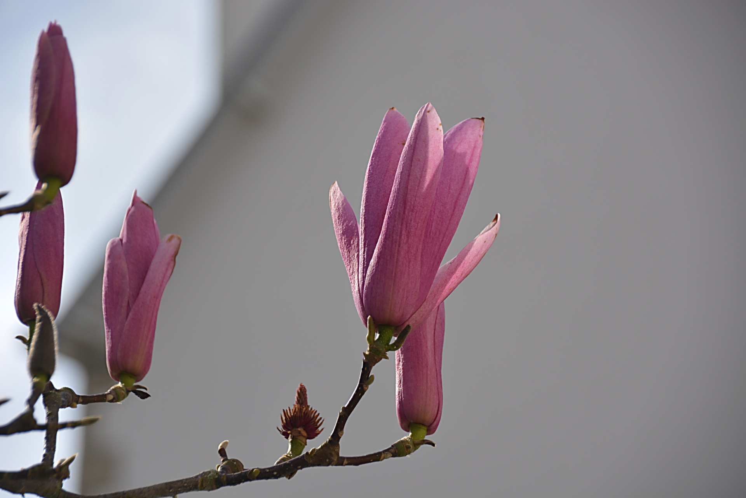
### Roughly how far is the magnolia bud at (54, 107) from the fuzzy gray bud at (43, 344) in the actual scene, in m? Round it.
0.09 m

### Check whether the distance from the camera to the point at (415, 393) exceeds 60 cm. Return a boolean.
false

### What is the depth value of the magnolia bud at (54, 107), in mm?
298 mm

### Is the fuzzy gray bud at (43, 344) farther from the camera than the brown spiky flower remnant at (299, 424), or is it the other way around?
the brown spiky flower remnant

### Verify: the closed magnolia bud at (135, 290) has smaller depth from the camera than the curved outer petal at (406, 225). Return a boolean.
false

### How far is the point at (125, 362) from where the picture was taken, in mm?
385 mm

